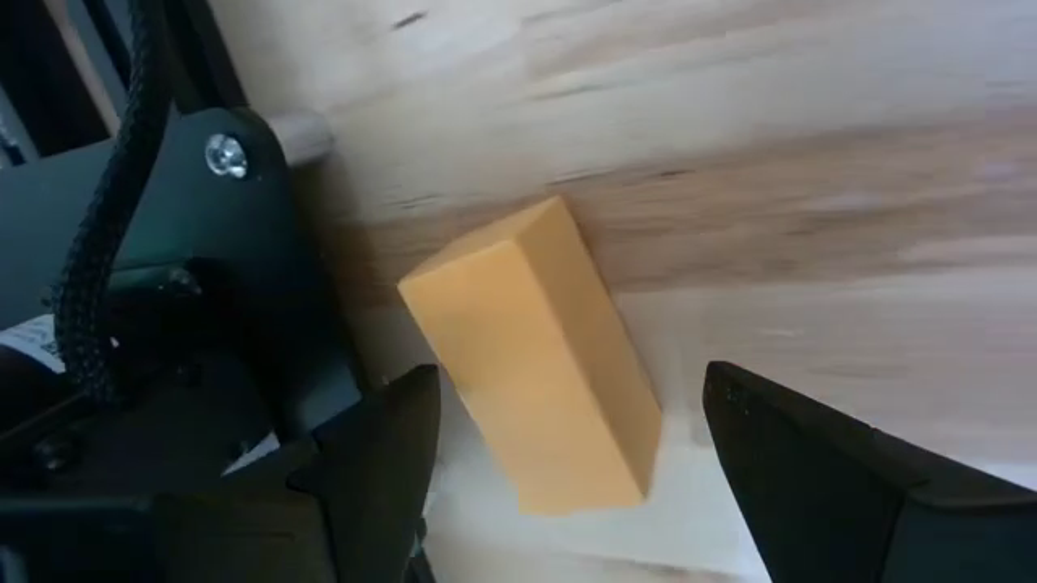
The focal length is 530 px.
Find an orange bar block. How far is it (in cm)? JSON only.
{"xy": [535, 373], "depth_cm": 10.1}
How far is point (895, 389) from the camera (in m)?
0.11
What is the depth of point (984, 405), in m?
0.11
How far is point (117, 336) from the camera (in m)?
0.12
